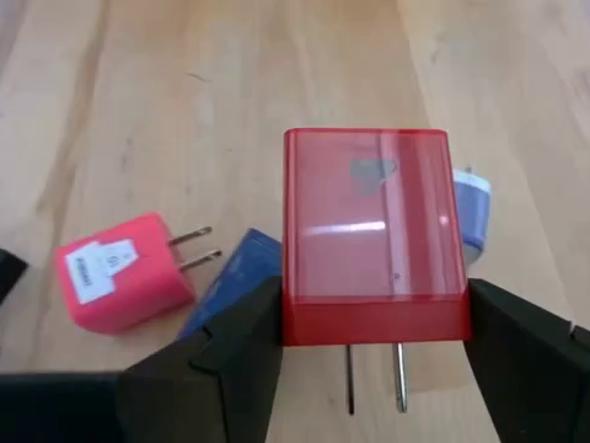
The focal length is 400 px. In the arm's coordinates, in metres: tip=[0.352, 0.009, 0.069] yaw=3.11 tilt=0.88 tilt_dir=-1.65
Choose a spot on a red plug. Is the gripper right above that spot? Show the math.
Red plug: pixel (374, 228)
Going straight down, the gripper lands at: (371, 291)
Gap right in the image ≈ -0.001 m
Gap up in the image ≈ 0.009 m
Image right, in the arm's axes = (cos(yaw), sin(yaw)) = (cos(3.11), sin(3.11)) = (-1.000, 0.032)
Image up, in the arm's axes = (-sin(yaw), cos(yaw)) = (-0.032, -1.000)
Move = gap right × image right + gap up × image up = -0.001 × (-1.000, 0.032) + 0.009 × (-0.032, -1.000) = (0.001, -0.009) m
New position = tip + move = (0.352, 0.009) + (0.001, -0.009) = (0.353, 0.000) m
Distance to move = √(0.001² + (-0.009)²) = 0.009 m
Lined up (within 0.02 m)? 0.009 < 0.02, so yes
